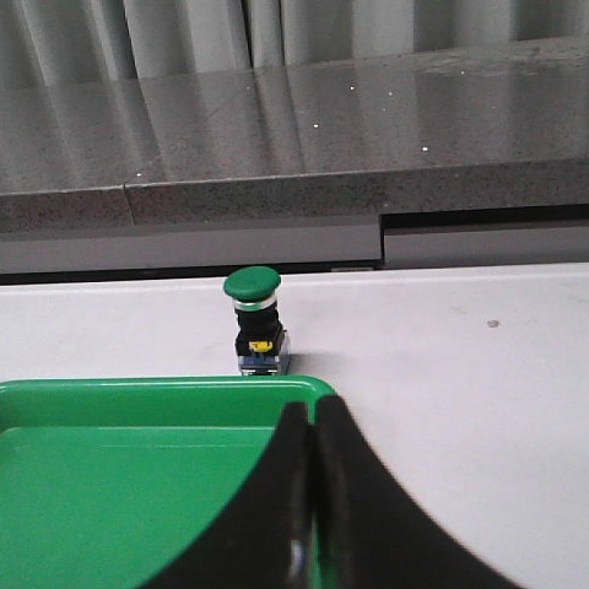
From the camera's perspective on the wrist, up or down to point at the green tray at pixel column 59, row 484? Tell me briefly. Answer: In the picture, down.
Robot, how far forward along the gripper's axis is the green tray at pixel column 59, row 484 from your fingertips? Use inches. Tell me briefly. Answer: Close to 7.8 inches.
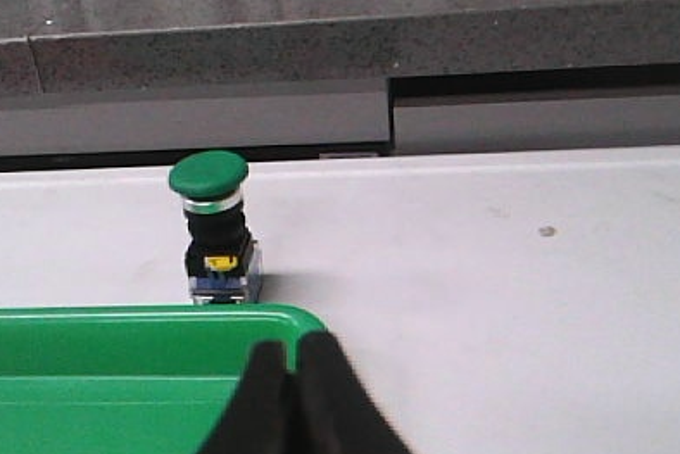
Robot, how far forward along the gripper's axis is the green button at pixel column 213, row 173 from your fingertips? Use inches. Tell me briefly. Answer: Close to 10.8 inches.
